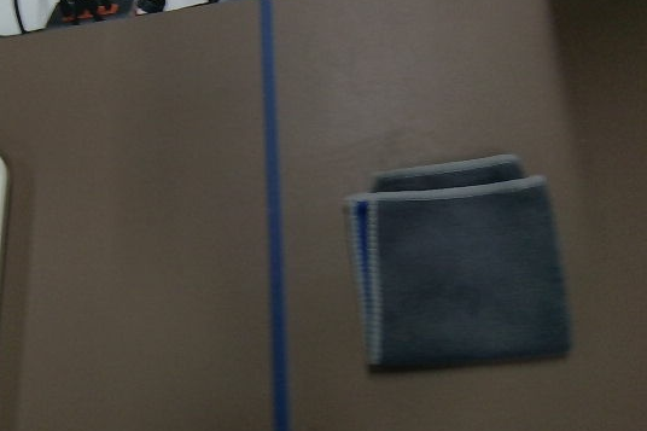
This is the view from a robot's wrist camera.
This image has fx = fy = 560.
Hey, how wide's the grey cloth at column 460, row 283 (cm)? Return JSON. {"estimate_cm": 12.5}
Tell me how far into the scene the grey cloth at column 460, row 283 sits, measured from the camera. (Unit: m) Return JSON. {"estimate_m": 0.358}
